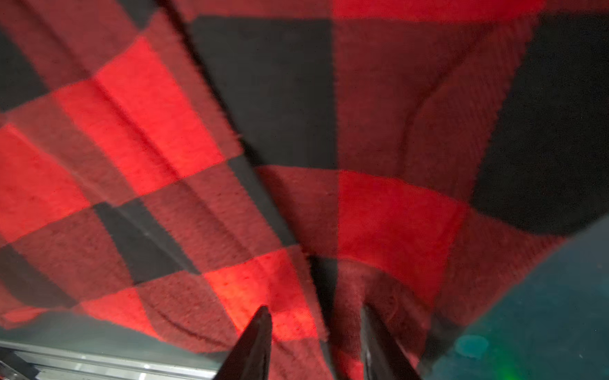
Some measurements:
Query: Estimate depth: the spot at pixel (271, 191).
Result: About 3.2 inches from the camera.
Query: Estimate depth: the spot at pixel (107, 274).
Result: About 4.4 inches from the camera.
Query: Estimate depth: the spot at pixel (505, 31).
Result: About 2.0 inches from the camera.
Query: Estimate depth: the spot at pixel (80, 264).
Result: About 4.3 inches from the camera.
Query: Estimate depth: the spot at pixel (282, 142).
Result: About 2.8 inches from the camera.
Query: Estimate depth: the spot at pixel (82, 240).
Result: About 4.0 inches from the camera.
